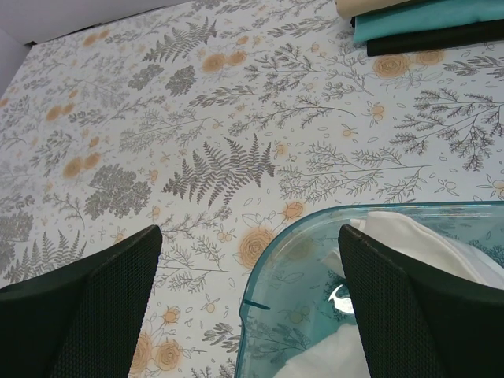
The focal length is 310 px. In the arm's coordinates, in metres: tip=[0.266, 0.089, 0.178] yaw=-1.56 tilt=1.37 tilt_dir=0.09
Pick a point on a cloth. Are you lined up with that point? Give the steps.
Cloth: pixel (445, 13)
Where the gripper would land if lowered straight down: (318, 290)
Gap right in the picture ≈ 0.167 m
Gap up in the picture ≈ 0.261 m
Picture right, in the arm's axes = (cos(yaw), sin(yaw)) = (cos(-1.56), sin(-1.56)) = (0.011, -1.000)
Picture up, in the arm's axes = (-sin(yaw), cos(yaw)) = (1.000, 0.011)
Move = gap right × picture right + gap up × picture up = 0.167 × (0.011, -1.000) + 0.261 × (1.000, 0.011) = (0.263, -0.164) m
New position = tip + move = (0.266, 0.089) + (0.263, -0.164) = (0.529, -0.075) m
Distance to move = √(0.263² + (-0.164)²) = 0.310 m
Lined up (within 0.02 m)? 0.310 ≥ 0.02, so no
